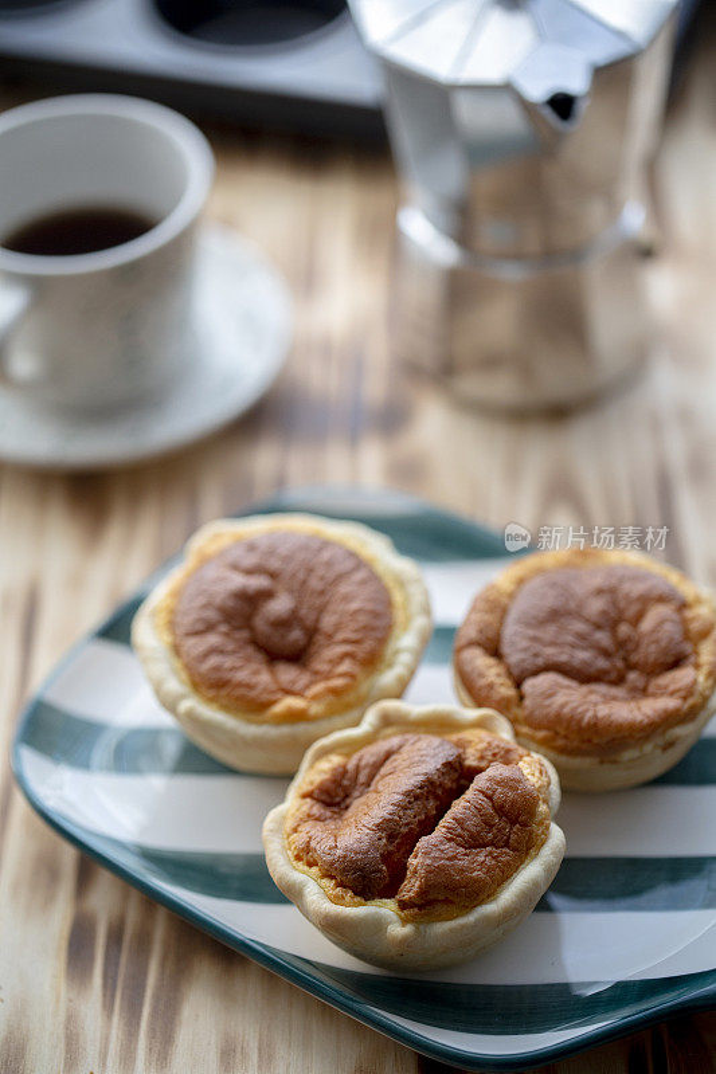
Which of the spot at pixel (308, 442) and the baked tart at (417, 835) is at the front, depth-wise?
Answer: The baked tart at (417, 835)
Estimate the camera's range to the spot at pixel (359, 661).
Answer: 46.9 cm
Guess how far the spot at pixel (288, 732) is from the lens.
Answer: 46.2 cm
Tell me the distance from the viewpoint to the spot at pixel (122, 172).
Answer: 58.5 cm
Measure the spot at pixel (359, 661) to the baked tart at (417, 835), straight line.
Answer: 6.1 cm
